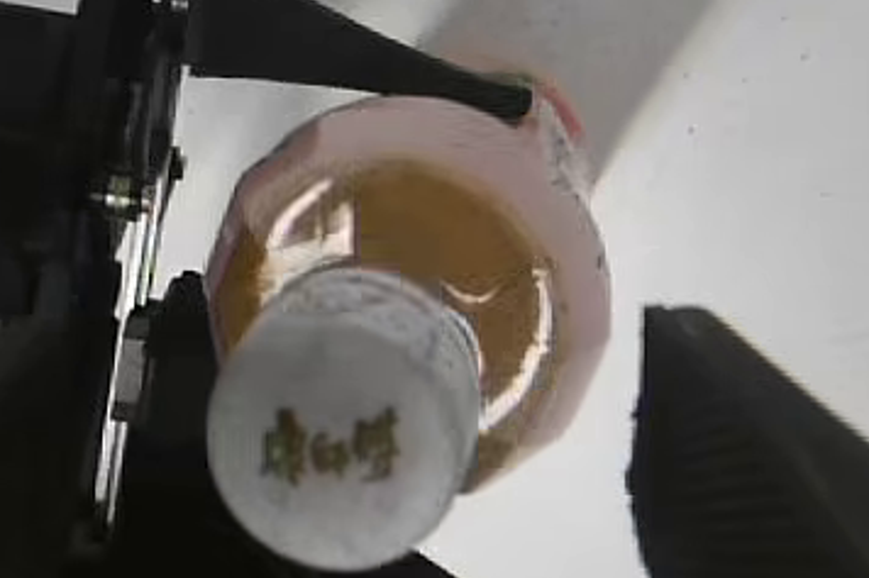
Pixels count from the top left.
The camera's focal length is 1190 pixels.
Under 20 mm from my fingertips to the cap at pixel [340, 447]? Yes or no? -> yes
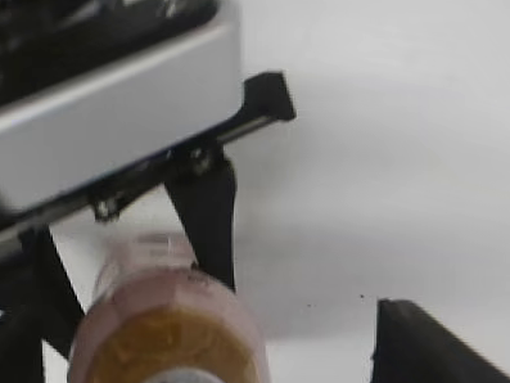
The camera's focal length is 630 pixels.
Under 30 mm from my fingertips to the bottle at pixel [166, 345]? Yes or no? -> no
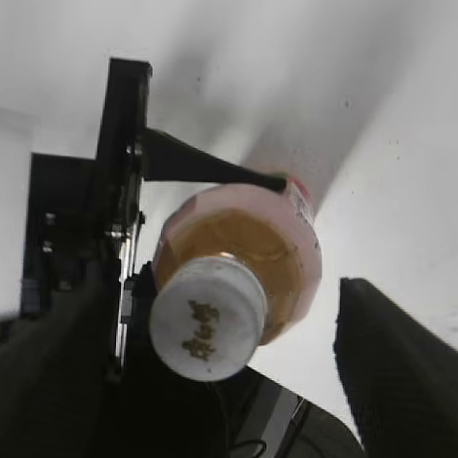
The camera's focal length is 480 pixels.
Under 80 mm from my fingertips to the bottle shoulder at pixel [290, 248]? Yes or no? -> yes
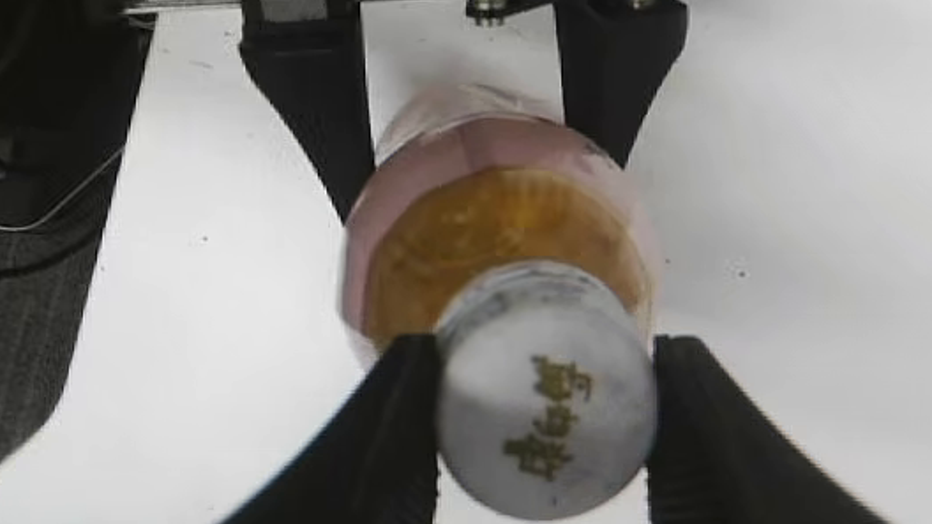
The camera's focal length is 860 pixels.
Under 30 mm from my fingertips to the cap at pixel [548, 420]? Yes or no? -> yes
